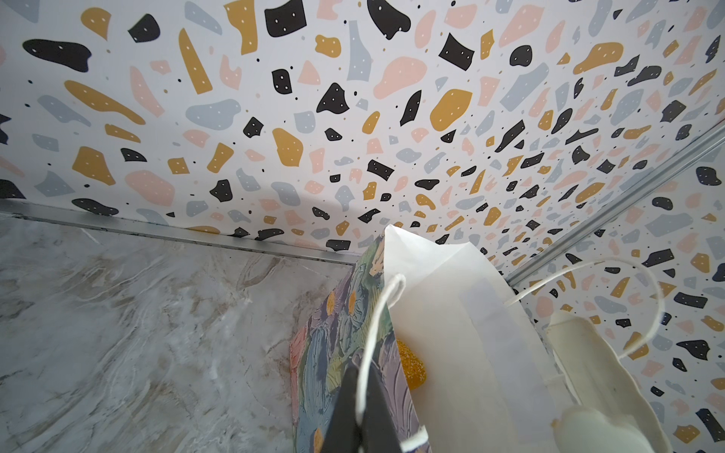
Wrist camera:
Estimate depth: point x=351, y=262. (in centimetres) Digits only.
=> 57.0
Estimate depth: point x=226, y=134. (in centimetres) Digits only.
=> 34.4
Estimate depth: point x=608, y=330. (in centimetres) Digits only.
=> 66.9
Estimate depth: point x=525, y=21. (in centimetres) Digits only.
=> 32.9
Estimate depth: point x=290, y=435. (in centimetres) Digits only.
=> 31.9
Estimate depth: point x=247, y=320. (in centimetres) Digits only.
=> 38.0
